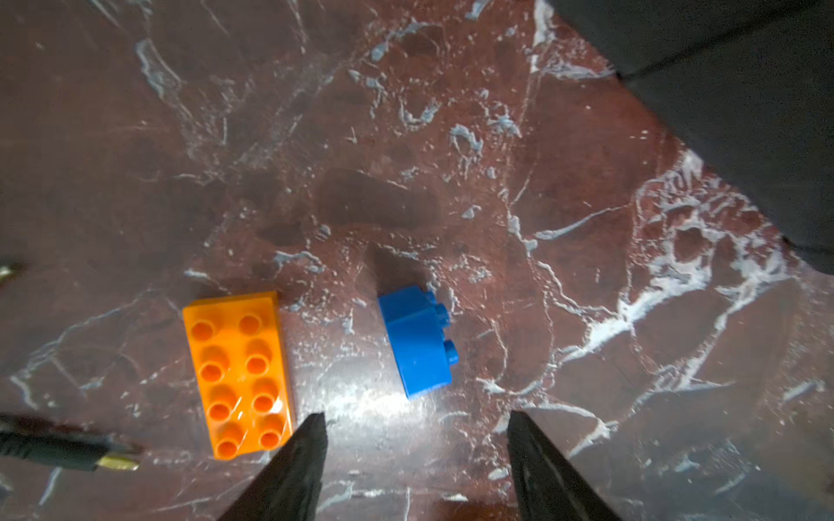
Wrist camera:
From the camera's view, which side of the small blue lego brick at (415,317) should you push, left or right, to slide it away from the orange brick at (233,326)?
Left.

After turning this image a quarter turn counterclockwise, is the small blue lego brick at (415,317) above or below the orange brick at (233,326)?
Above.

